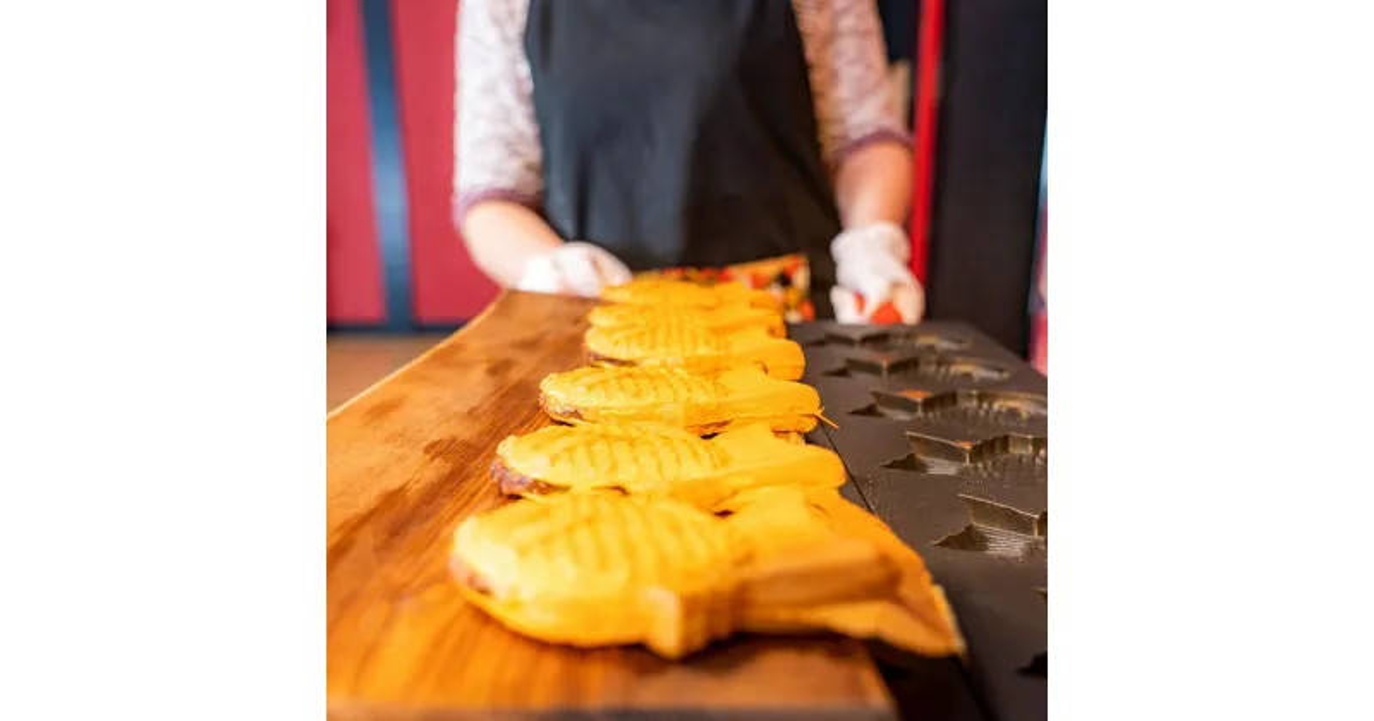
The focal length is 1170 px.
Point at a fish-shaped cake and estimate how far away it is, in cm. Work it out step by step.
Location: (694, 574)
Endpoints: (450, 557), (942, 594)
Apparent size = √((942 - 450)² + (594 - 557)²) = 493 px
Real size ≈ 14.4 cm
Distance = focal length × real size / apparent size = 1170 × 14.4 / 493 = 34.2 cm
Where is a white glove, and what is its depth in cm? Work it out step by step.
Location: (572, 272)
Endpoints: (521, 275), (627, 268)
Apparent size = √((627 - 521)² + (275 - 268)²) = 106 px
Real size ≈ 9.2 cm
Distance = focal length × real size / apparent size = 1170 × 9.2 / 106 = 101.5 cm
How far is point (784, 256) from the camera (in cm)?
119.1
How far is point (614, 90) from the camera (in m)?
1.131
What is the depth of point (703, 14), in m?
1.118
